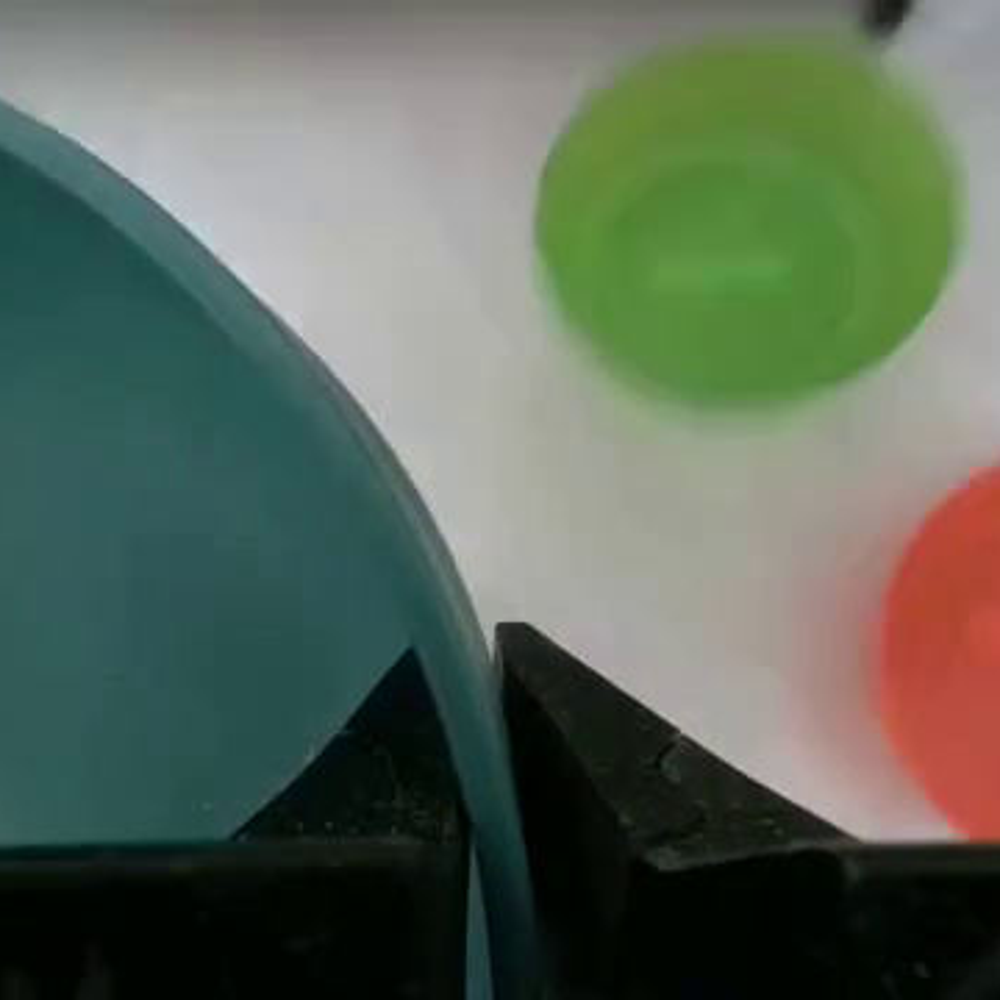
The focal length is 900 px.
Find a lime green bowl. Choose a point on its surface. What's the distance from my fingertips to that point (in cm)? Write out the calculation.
Where the fingertips would meet: at (484, 668), depth ~ 11.0 cm
Lime green bowl: at (754, 179), depth ~ 31.7 cm
Ahead = object depth - fingertip depth = 31.7 - 11.0 = 20.7 cm
Right of the fingertips ~ 11.5 cm
Down from the fingertips ~ -13.7 cm
Total distance = sqrt(ahead**2 + right**2 + down**2) = sqrt(20.7**2 + 11.5**2 + (-13.7)**2) = 27.4 cm
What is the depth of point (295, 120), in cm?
36.5
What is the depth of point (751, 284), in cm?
31.1
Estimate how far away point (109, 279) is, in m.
0.12
